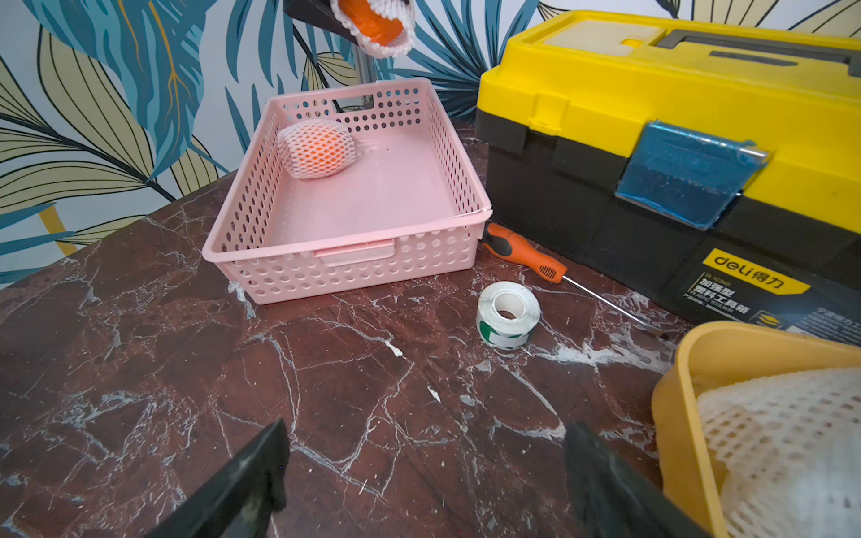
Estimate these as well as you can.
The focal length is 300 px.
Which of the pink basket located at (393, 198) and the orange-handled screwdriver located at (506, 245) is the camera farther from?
The pink basket
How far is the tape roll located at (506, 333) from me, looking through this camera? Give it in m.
0.257 meters
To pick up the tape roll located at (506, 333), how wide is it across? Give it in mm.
52 millimeters
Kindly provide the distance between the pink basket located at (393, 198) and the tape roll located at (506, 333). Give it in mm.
245 millimeters
